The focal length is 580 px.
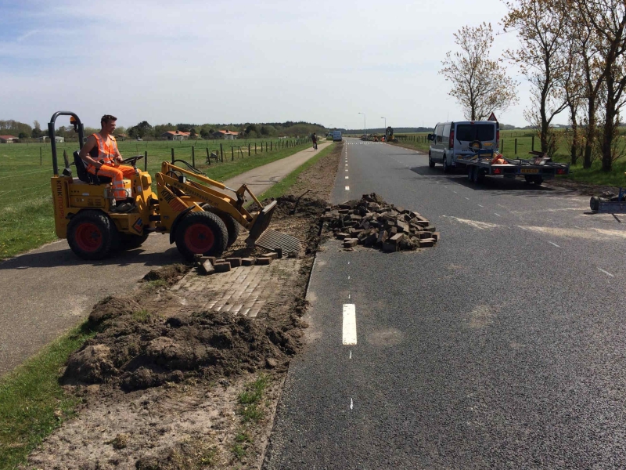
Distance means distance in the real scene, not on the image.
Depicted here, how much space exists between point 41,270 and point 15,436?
5.27m

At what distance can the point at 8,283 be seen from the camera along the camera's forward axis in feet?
25.9

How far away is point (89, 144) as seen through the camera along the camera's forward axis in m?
8.77

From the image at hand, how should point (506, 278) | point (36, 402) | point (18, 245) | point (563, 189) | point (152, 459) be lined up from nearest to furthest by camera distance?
1. point (152, 459)
2. point (36, 402)
3. point (506, 278)
4. point (18, 245)
5. point (563, 189)

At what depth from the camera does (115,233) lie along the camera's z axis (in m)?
9.10

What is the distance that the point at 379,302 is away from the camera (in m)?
6.69

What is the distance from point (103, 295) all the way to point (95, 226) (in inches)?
83.3

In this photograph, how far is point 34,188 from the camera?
76.5ft

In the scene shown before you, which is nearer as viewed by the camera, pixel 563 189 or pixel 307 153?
pixel 563 189

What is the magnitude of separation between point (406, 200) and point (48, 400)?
489 inches

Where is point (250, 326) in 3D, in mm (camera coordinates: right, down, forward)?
(-577, 846, 5417)

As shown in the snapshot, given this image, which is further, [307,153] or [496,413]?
[307,153]

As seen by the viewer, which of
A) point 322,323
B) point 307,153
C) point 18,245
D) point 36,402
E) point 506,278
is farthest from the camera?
point 307,153

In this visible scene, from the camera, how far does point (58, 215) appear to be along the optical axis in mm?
9217

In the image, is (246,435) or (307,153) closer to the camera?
(246,435)

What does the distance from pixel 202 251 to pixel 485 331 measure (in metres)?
4.76

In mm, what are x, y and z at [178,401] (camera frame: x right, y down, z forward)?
(-1000, 1232, 4326)

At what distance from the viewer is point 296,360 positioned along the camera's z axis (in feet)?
16.6

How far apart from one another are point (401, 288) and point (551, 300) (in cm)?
173

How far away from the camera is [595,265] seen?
26.8 feet

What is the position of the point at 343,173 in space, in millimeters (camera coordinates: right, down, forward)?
(1429, -2838, 26930)

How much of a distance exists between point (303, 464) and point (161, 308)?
11.5 feet

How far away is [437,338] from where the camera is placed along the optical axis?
5.47 metres
